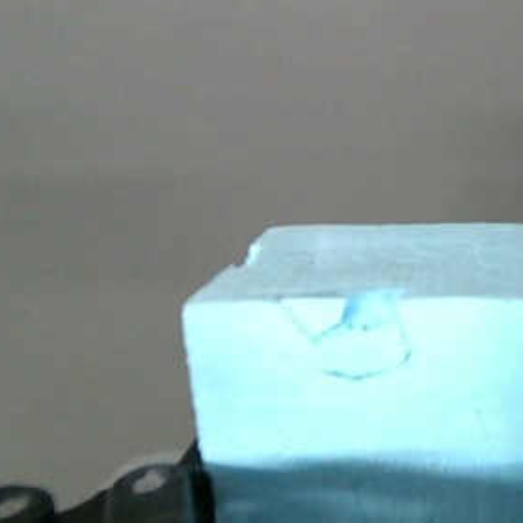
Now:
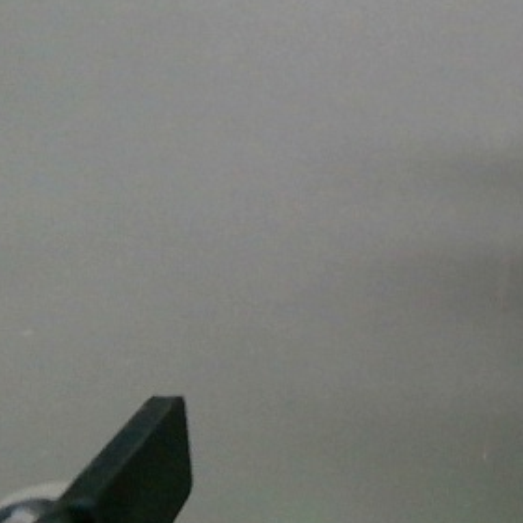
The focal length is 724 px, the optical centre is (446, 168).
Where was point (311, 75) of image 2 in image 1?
[143, 184]
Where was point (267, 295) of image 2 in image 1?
[121, 428]
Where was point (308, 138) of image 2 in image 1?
[147, 255]
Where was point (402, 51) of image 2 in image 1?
[245, 154]
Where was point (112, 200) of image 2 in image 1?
out of view
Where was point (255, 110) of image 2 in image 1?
[85, 224]
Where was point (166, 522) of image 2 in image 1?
on the gripper
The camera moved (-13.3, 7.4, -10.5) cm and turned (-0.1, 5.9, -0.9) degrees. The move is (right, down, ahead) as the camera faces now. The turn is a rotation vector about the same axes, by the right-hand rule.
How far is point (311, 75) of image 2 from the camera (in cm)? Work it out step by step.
In image 1: (143, 184)
Lens distortion: small
Without the rotation = (143, 184) rotated by (0.1, -5.9, 0.9) degrees = (51, 178)
Disparity in x = 51 - 311 = -260 px
Pixels from centre = 51 - 446 = -395 px
Depth = (focal length * move right - pixels from centre * move ahead) / disparity = (724 * (-13.3) - (-395) * (-10.5)) / (-260) = (-9629.2 - 4147.5) / (-260) = -13776.7 / (-260) = 53.0 cm
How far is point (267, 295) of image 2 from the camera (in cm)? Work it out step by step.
In image 1: (121, 428)
Lens distortion: small
Without the rotation = (121, 428) rotated by (0.1, -5.9, 0.9) degrees = (23, 435)
Disparity in x = 23 - 267 = -244 px
Pixels from centre = 23 - 446 = -423 px
Depth = (focal length * move right - pixels from centre * move ahead) / disparity = (724 * (-13.3) - (-423) * (-10.5)) / (-244) = (-9629.2 - 4441.5) / (-244) = -14070.7 / (-244) = 57.7 cm
